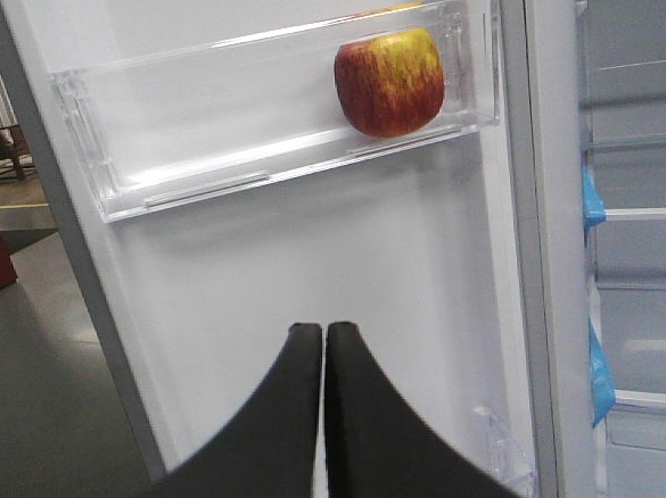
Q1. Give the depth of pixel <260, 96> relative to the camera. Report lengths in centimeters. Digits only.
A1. 38.4

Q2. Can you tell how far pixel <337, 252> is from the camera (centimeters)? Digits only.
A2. 44.9

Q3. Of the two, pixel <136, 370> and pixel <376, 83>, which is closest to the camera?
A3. pixel <376, 83>

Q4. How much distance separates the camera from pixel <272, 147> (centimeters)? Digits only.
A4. 39.2

